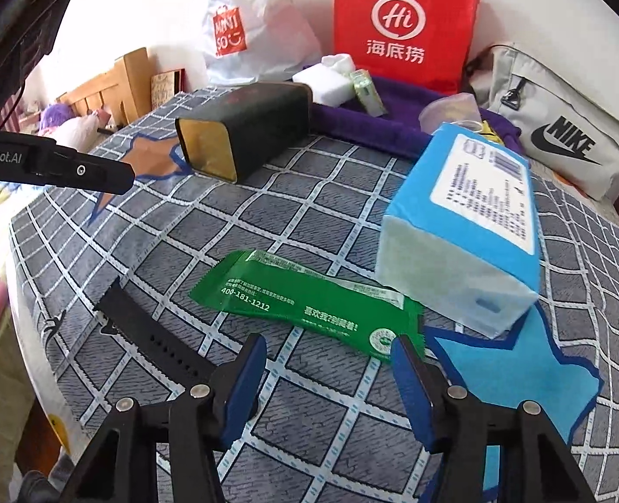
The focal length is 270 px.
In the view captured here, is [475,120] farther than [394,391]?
Yes

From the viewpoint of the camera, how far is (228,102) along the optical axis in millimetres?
209

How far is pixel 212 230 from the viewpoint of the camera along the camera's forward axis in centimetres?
18.9

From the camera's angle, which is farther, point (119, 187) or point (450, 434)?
point (119, 187)

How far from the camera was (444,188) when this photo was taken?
0.420 ft

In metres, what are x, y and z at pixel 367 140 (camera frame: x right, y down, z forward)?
(0.057, -0.115, 0.255)

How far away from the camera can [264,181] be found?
0.740ft

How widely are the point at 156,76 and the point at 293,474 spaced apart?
41.39 inches

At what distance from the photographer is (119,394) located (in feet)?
0.36

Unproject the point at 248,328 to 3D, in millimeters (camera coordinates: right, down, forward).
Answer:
(-34, 41, 139)

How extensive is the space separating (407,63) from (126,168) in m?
0.42

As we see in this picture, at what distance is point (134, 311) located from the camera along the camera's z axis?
0.15 metres

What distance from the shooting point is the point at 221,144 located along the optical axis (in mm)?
198

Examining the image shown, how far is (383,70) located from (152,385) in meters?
0.50

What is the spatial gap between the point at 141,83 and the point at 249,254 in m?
0.95

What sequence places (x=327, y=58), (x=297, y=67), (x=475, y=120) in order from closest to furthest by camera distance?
1. (x=475, y=120)
2. (x=327, y=58)
3. (x=297, y=67)

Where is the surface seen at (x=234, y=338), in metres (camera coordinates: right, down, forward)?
(-0.041, 0.046, 0.135)

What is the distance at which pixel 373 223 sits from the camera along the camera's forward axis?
0.19m

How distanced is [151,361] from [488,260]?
0.18 metres

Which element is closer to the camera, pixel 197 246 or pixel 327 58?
pixel 197 246

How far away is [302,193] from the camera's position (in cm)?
21.2

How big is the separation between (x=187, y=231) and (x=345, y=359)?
14.5 centimetres

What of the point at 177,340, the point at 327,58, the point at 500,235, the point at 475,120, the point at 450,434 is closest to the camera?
the point at 450,434
